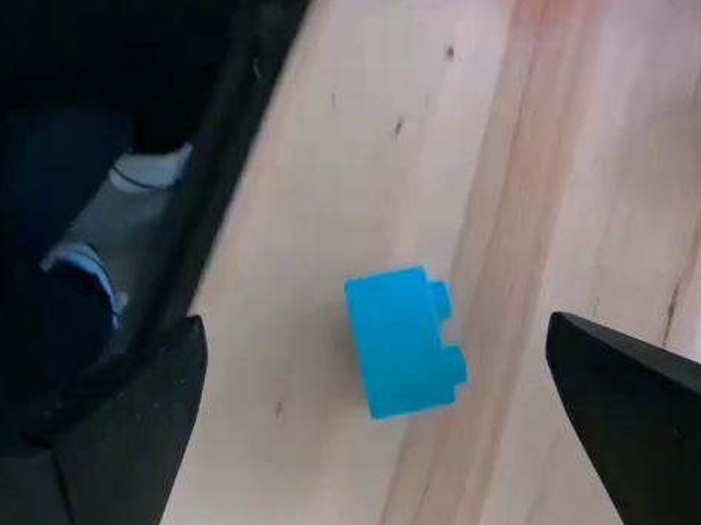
distance, fingertips to the small blue brick located at (x=399, y=307) (cm): 1
